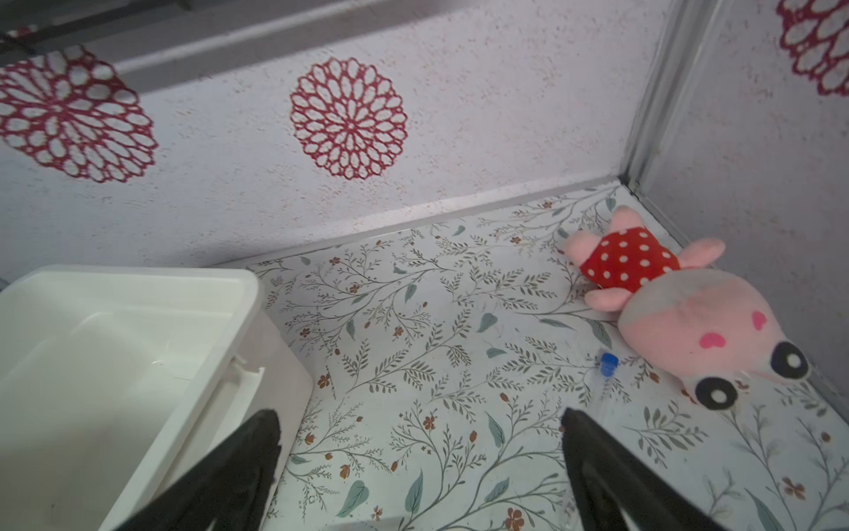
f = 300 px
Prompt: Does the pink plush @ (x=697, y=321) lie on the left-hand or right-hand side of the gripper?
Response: I'd say right.

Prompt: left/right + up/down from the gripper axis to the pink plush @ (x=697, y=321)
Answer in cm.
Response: It's 24.1 cm to the right and 7.4 cm down.

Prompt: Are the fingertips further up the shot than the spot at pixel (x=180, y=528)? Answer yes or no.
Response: Yes.

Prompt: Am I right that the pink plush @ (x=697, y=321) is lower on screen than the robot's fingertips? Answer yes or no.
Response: No.

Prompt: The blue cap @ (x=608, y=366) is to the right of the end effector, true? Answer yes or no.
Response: yes

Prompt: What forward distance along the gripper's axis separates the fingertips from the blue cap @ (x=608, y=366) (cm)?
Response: Something like 16.5 cm.

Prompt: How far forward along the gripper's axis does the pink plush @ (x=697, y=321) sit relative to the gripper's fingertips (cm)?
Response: 14.2 cm from the fingertips.

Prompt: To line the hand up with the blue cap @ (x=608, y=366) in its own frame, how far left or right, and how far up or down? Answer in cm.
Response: The sideways and vertical offset from the gripper's axis to the blue cap @ (x=608, y=366) is 19.8 cm to the right and 14.6 cm down.

